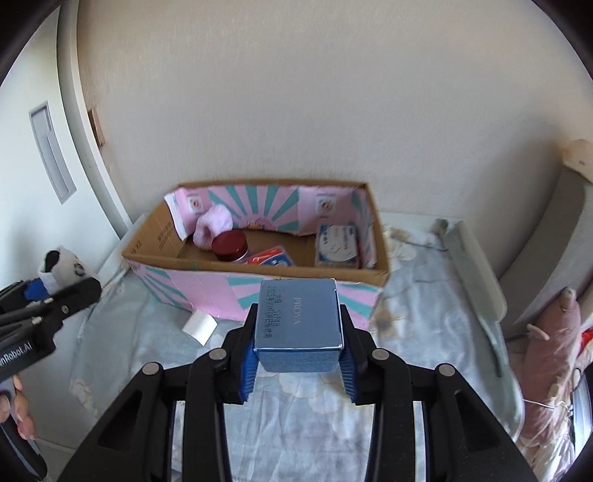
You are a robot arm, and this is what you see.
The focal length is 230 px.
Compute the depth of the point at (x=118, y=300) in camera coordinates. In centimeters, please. 30.5 centimeters
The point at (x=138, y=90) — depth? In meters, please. 0.236 meters
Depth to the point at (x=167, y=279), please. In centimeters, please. 24.1 centimeters
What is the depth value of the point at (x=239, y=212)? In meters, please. 0.371 meters
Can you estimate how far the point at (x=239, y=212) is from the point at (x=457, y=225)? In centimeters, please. 39.7 centimeters
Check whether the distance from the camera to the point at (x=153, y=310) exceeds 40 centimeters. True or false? false
